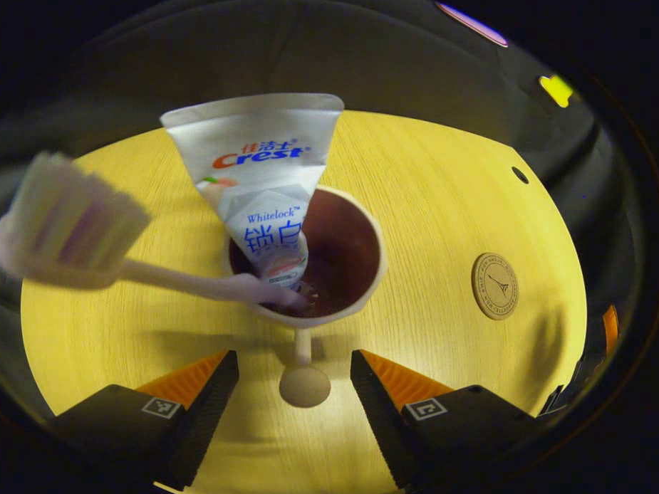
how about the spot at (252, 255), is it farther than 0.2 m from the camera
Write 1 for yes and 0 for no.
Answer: 0
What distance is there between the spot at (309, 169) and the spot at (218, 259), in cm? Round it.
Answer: 15 cm
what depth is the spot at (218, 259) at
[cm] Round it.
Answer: 18 cm
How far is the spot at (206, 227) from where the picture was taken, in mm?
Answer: 195 mm
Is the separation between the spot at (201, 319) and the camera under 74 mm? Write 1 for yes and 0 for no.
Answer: 0
